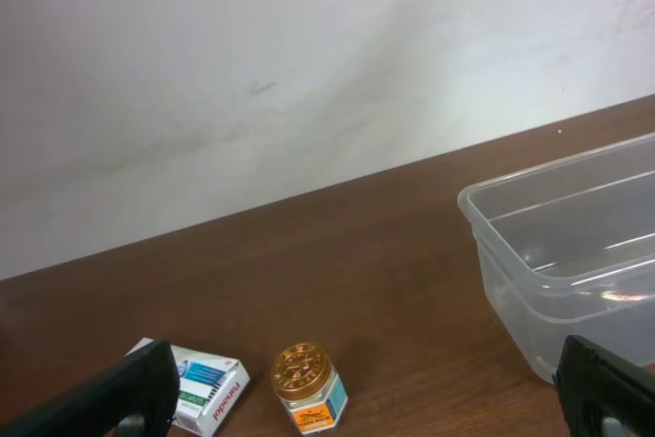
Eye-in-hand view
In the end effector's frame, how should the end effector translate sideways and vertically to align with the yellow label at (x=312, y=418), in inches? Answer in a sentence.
To center the yellow label at (x=312, y=418) on the tool axis, the gripper moves 1.5 inches left and 6.4 inches down.
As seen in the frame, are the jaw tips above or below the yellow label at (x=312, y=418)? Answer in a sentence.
In the frame, the jaw tips are above the yellow label at (x=312, y=418).
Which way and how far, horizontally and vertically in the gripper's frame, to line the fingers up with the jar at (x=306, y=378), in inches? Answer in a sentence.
The sideways and vertical offset from the gripper's axis to the jar at (x=306, y=378) is 1.6 inches left and 5.2 inches down.
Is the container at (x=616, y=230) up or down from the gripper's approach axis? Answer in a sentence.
To aim directly at the container at (x=616, y=230), the end effector must shift, in its own frame, down.
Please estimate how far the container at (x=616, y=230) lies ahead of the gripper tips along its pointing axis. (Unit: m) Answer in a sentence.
The forward distance from the fingertips along the gripper's pointing direction to the container at (x=616, y=230) is 0.238 metres.
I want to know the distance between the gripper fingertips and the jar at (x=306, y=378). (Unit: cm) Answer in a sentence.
The jar at (x=306, y=378) is located 17.7 centimetres from the end effector's fingertips.
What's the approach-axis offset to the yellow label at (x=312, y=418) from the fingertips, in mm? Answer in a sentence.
The yellow label at (x=312, y=418) lies ahead of the gripper tips, along the gripper axis, by 106 millimetres.
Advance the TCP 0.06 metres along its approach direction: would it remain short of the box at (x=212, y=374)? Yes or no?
Yes
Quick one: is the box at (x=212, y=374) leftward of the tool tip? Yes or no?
Yes
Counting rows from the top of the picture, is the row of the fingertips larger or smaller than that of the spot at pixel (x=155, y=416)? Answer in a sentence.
The row number is smaller for the fingertips.
